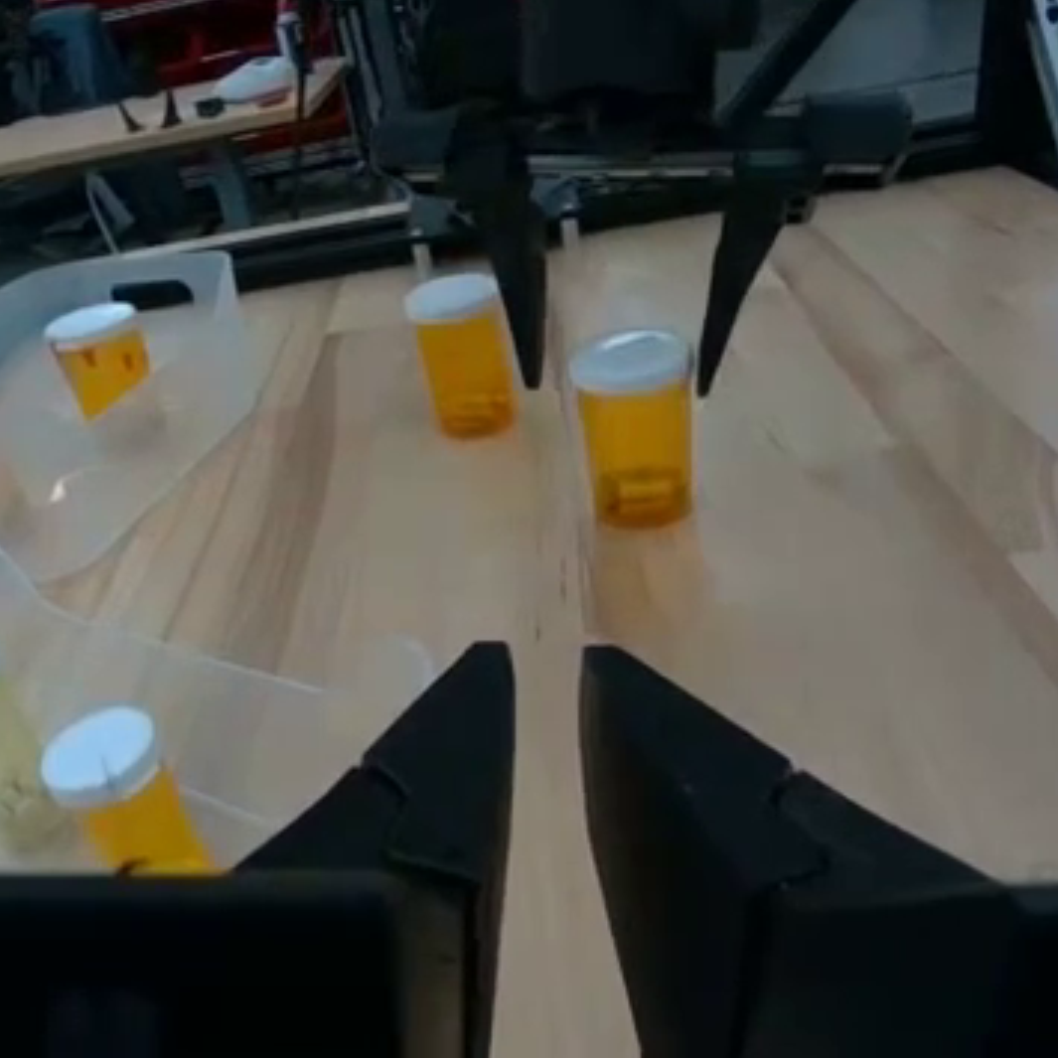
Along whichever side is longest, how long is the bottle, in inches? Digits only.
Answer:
2.9
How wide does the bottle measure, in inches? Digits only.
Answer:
1.6
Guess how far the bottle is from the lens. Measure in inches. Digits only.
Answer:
13.9
